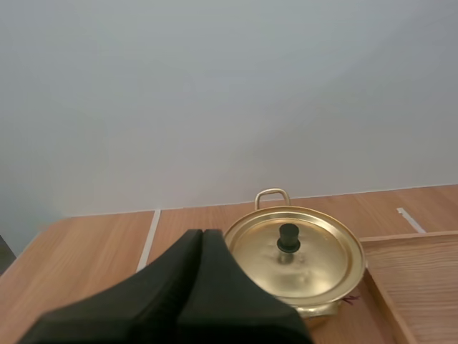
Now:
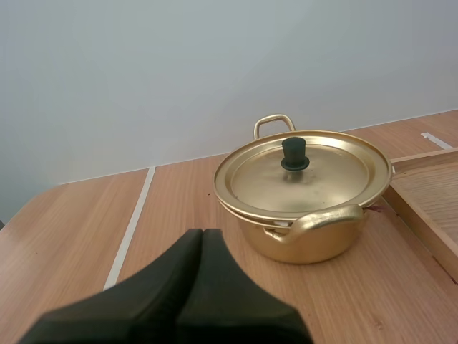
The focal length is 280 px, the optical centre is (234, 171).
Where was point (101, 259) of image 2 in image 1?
hidden
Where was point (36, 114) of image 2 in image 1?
[58, 155]
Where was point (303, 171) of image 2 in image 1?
[294, 254]
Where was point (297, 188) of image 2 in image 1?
[288, 271]
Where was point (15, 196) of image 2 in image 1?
[24, 223]
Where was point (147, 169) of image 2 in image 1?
[152, 211]
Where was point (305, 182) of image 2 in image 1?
[295, 265]
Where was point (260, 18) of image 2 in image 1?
[269, 100]
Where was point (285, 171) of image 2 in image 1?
[279, 252]
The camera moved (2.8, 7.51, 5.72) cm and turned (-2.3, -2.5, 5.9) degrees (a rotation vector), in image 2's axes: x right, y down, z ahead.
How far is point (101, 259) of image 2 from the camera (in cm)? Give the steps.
Match in image 1: hidden, so can't triangulate
Depth by eye ≈ 31.9 cm
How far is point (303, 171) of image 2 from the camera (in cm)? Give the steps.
Match in image 1: (294, 254)
Lens distortion: small
Corrected for the turn = (294, 254) rotated by (2.3, 2.5, -5.9) degrees = (314, 236)
Disparity in y = 236 − 171 = 65 px
Pixels from centre = 236 − 171 = 65 px
Depth = (focal length × move down − pixels from centre × move ahead) ÷ disparity = (280 × 7.51 − 65 × 5.72) ÷ 65 = (2102.8 − 371.8) ÷ 65 = 1731 ÷ 65 = 26.6 cm
